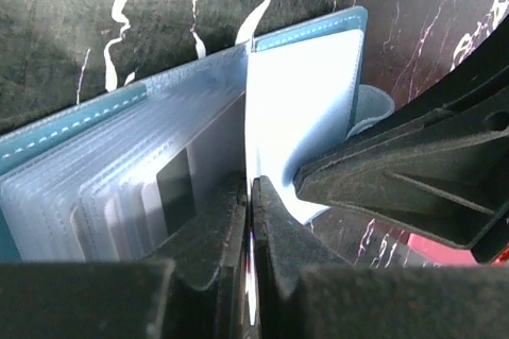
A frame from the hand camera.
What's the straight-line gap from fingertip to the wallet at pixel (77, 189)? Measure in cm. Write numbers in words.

Six centimetres

